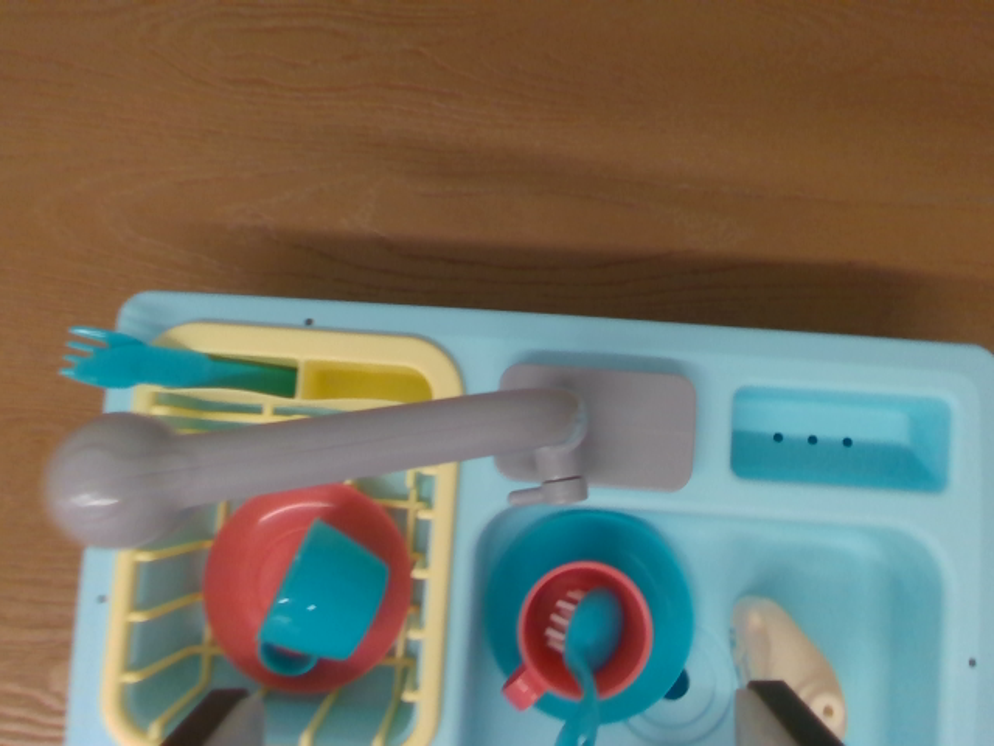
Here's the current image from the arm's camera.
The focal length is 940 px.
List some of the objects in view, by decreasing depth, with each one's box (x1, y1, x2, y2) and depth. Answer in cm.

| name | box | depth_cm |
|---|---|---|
| blue bowl | [485, 510, 694, 723] | 45.6 |
| red bowl | [203, 485, 412, 693] | 44.4 |
| blue spoon | [556, 589, 623, 746] | 42.9 |
| yellow dish rack | [101, 323, 463, 746] | 42.7 |
| red cup | [503, 561, 652, 710] | 42.1 |
| blue toy sink | [67, 294, 994, 746] | 41.9 |
| blue cup | [258, 521, 388, 676] | 40.6 |
| beige plastic toy | [732, 597, 846, 738] | 39.8 |
| blue fork | [59, 326, 297, 396] | 38.7 |
| gray toy faucet | [45, 389, 587, 547] | 21.5 |

